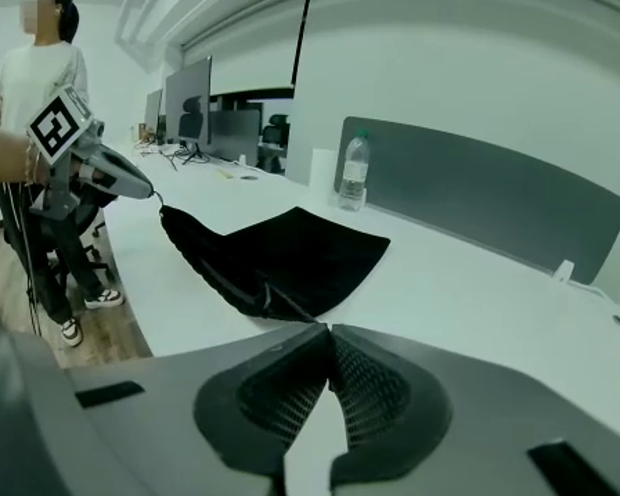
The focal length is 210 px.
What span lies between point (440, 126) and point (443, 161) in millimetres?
297

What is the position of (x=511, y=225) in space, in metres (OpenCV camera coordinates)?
(0.477, -0.042, 0.369)

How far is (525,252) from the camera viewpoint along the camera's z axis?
0.365 meters

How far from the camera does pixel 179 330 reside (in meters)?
0.206

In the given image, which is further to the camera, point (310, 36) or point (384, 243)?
point (310, 36)

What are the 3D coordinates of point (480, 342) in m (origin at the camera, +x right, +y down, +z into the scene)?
(0.210, 0.127, 0.207)

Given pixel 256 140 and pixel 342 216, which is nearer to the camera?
pixel 342 216

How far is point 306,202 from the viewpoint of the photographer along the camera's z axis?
0.582 metres

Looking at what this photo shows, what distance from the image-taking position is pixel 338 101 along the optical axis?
2.571 ft

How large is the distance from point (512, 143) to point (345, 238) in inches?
26.13

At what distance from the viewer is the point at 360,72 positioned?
672mm

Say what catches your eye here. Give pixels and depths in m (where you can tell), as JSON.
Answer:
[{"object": "bag", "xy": [284, 248], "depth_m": 0.354}, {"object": "person", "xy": [35, 76]}]

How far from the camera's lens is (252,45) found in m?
0.964

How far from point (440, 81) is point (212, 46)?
179.6 centimetres

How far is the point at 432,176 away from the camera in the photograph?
0.454m

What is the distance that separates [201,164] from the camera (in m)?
0.897

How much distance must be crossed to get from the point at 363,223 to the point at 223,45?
1766mm

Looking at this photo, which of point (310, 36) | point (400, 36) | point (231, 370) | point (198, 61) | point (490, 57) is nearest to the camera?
point (231, 370)
